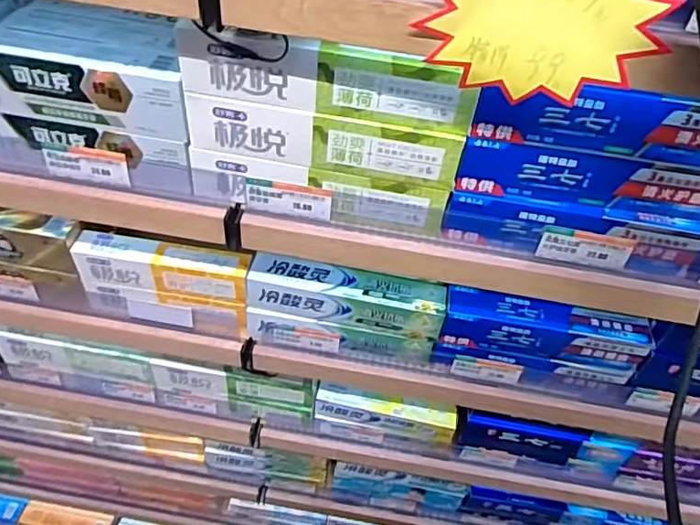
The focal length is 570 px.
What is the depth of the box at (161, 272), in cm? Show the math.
Endpoints: (71, 256), (246, 277)
True size ≈ 20.5 cm
Size in pixels = √((246 - 71)² + (277 - 256)²) = 176 px
Distance = focal length · true size / size in pixels = 570 · 20.5 / 176 = 66.4 cm
